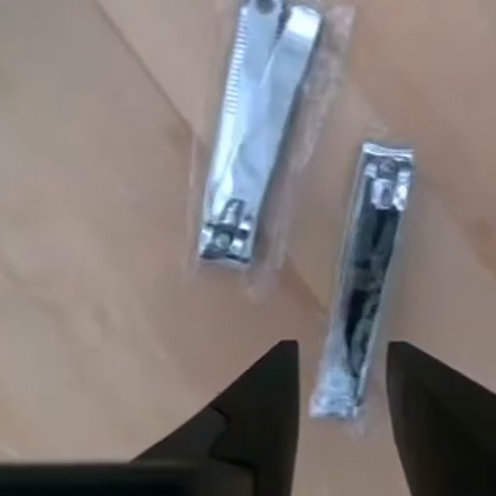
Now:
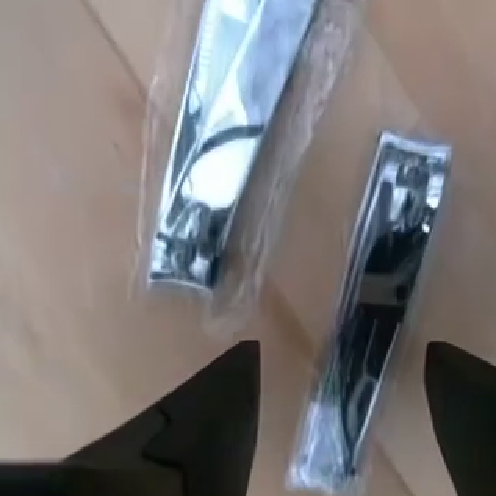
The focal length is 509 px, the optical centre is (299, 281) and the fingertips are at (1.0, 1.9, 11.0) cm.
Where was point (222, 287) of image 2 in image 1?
[254, 261]
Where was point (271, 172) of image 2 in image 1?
[285, 178]
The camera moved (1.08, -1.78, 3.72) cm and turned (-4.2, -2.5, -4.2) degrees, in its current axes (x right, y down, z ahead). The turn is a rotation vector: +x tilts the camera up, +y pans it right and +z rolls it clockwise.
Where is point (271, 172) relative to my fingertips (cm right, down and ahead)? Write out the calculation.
Same point in image 1: (285, 178)
Lens distortion: small
With the camera's turn undone = (285, 178) rotated by (4.2, 2.5, 4.2) degrees = (316, 139)
Parallax in x = 316 - 271 = 45 px
Pixels from centre = 316 - 299 = 17 px
Depth = (focal length * move right - pixels from centre * move ahead) / parallax = (509 * 1.08 - 17 * 3.72) / 45 = (549.72 - 63.24) / 45 = 486.48 / 45 = 10.8 cm
Right of the camera = (x - centre x) * depth / focal length = (271 - 299) * 10.8 / 509 = -0.6 cm
Down from the camera = (y - centre y) * depth / focal length = (172 - 281) * 10.8 / 509 = -2.3 cm
Offset = (right, down, depth) - fingertips = (-0.6, -2.3, 10.8) - (1.0, 1.9, 11.0) = (-1.6, -4.2, -0.2) cm
Would the fingertips close on that exact spot? no
